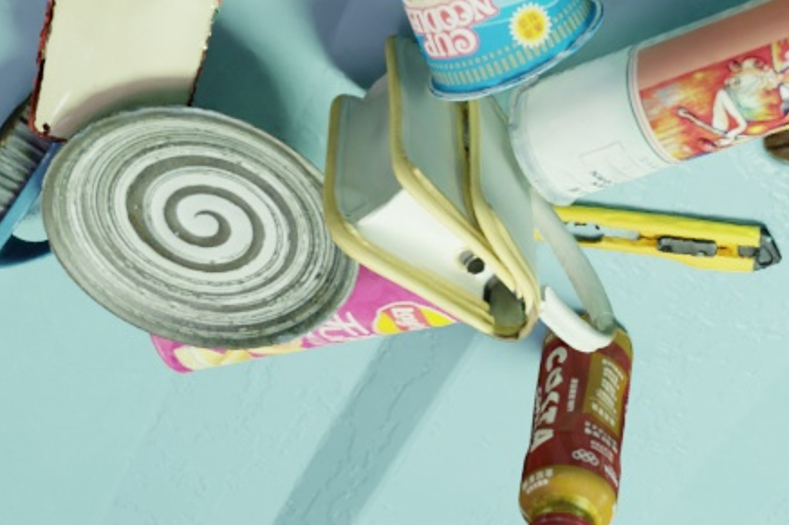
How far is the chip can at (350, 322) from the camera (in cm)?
99.2
